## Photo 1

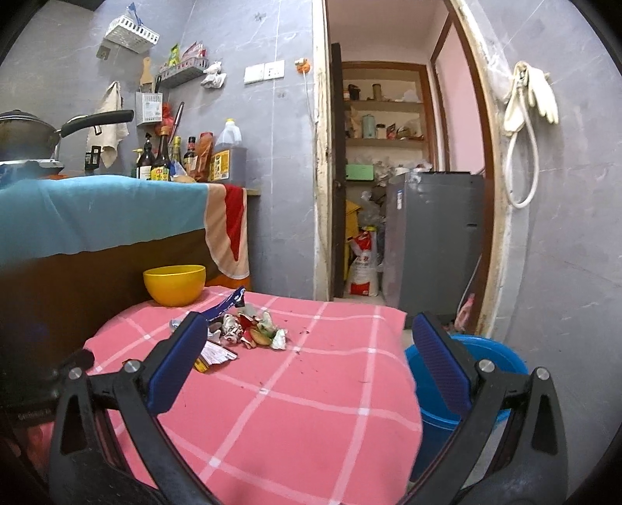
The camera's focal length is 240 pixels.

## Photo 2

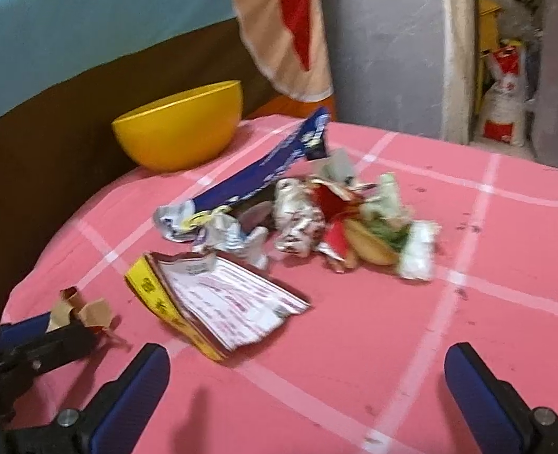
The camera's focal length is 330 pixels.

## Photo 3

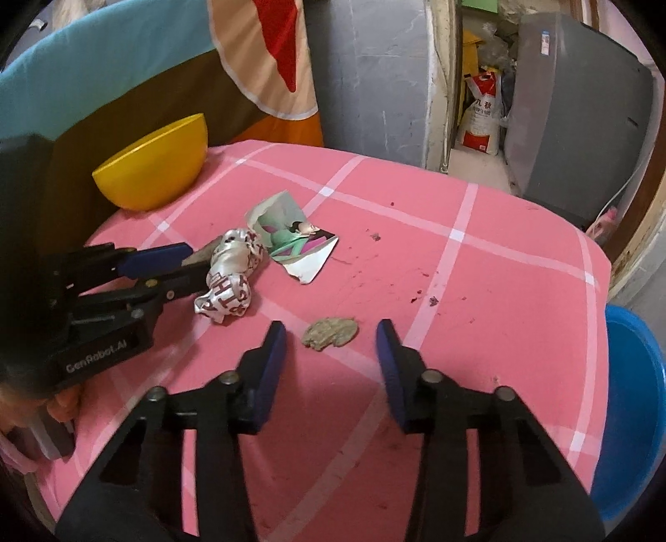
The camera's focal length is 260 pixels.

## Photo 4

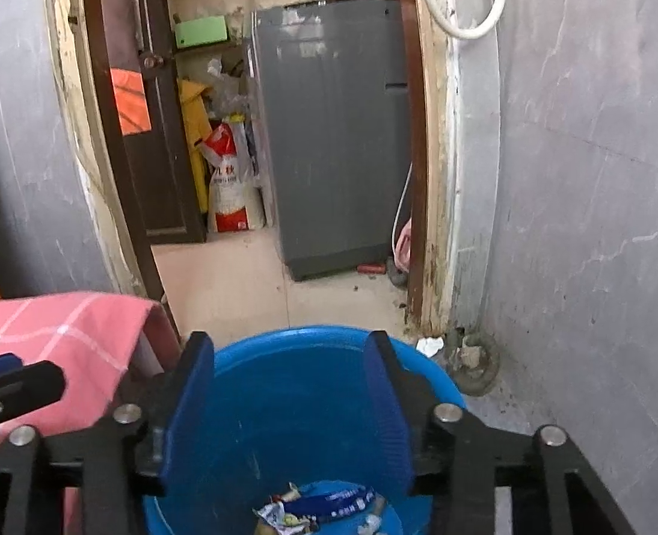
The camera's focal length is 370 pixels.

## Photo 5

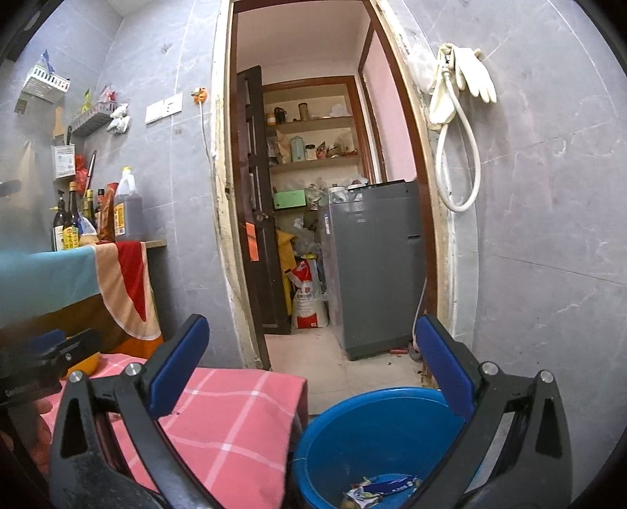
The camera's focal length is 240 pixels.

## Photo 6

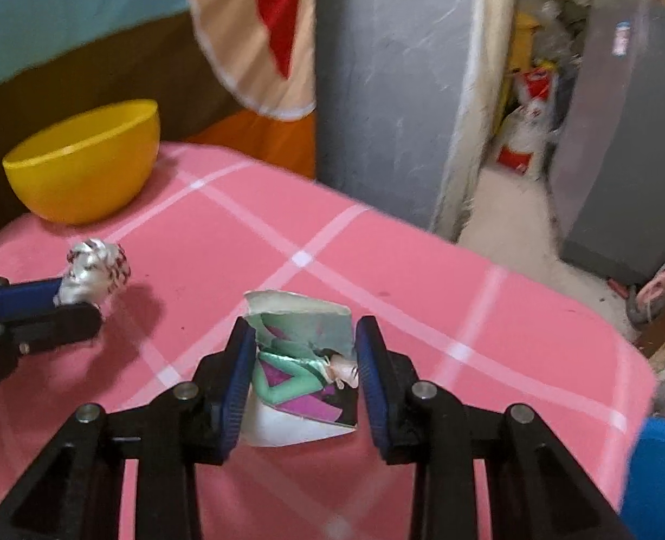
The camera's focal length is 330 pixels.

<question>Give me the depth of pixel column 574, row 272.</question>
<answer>86.3 centimeters</answer>
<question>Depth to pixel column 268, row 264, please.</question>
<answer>19.4 centimeters</answer>
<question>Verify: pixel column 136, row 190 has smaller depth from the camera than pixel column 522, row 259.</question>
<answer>Yes</answer>
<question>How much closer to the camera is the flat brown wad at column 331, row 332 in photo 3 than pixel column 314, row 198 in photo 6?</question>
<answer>11.3 centimeters</answer>
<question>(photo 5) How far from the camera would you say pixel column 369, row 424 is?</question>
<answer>33.9 centimeters</answer>
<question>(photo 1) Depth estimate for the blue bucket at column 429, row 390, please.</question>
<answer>42.6 centimeters</answer>
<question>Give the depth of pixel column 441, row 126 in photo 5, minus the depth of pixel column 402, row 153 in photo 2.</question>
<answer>27.9 centimeters</answer>
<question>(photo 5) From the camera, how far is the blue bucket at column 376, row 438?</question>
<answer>34.0 centimeters</answer>
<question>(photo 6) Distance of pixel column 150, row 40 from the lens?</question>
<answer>22.2 centimeters</answer>
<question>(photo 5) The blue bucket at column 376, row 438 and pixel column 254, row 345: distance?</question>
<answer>52.9 centimeters</answer>
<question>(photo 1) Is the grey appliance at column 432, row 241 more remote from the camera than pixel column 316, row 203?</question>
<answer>Yes</answer>
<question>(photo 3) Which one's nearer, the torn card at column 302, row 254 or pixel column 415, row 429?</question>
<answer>Pixel column 415, row 429</answer>
